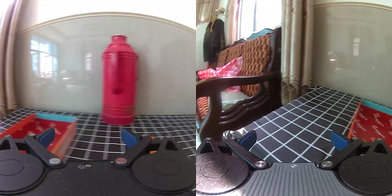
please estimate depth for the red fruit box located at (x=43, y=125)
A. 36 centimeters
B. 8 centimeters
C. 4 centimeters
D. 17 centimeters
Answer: A.
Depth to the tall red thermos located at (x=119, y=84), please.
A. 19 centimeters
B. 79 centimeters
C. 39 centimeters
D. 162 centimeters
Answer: C.
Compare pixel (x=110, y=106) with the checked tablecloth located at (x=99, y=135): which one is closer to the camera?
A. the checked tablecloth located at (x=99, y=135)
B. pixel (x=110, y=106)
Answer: A.
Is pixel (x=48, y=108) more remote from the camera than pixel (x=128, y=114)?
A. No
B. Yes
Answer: B.
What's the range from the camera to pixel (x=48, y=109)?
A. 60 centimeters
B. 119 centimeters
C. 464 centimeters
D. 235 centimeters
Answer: A.
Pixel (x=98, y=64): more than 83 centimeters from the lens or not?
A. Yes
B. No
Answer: B.
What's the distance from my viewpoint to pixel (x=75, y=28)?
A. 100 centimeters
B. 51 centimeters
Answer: B.
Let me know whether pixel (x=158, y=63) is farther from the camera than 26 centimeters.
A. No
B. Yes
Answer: B.
